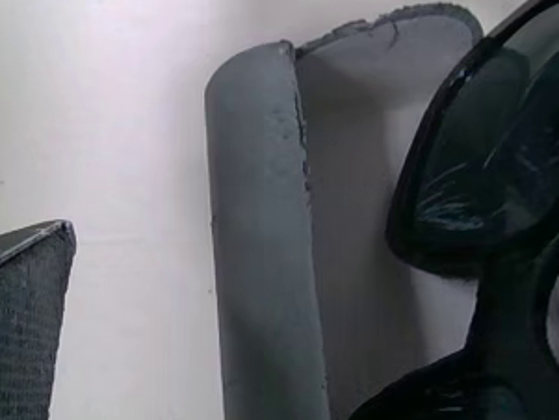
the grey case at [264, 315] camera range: 4 in.
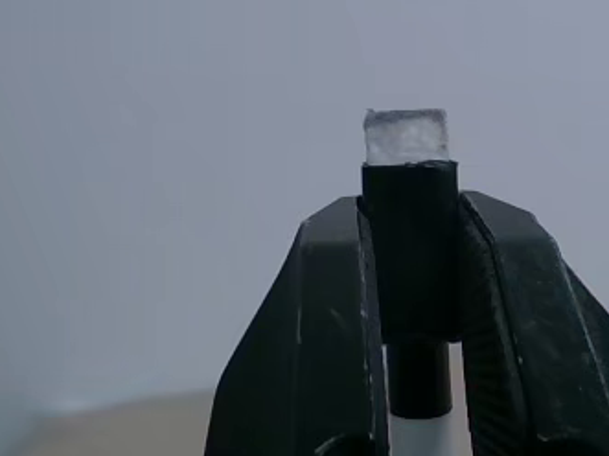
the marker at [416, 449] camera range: 4 in.
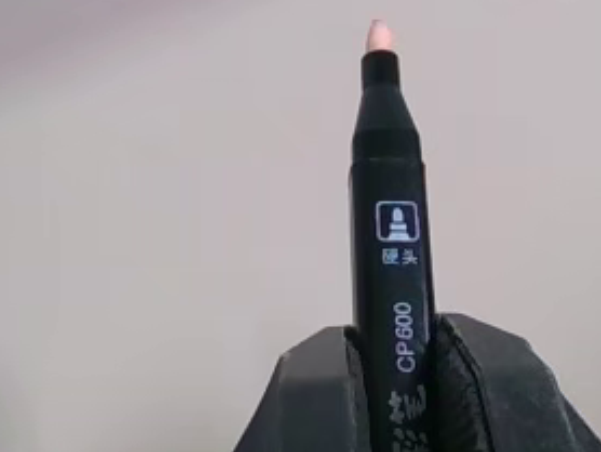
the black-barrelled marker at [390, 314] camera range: 4 in.
